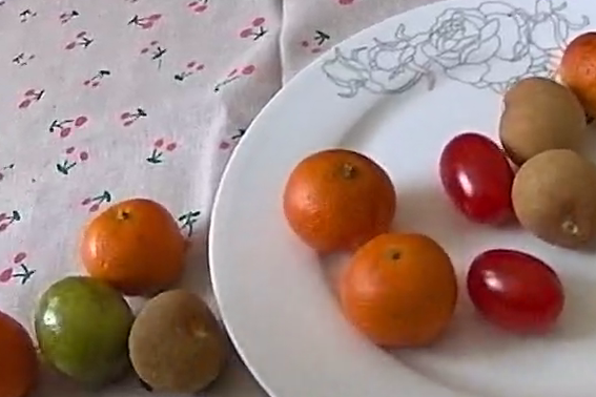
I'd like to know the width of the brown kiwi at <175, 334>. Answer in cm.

The width across the brown kiwi at <175, 334> works out to 3 centimeters.

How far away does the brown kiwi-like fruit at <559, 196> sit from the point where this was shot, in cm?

In camera coordinates, the brown kiwi-like fruit at <559, 196> has a depth of 19 centimeters.

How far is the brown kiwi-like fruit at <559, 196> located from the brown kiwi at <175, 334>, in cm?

The brown kiwi-like fruit at <559, 196> and the brown kiwi at <175, 334> sit about 11 centimeters from each other.

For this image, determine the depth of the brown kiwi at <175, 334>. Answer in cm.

The z-distance from the camera to the brown kiwi at <175, 334> is 21 centimeters.

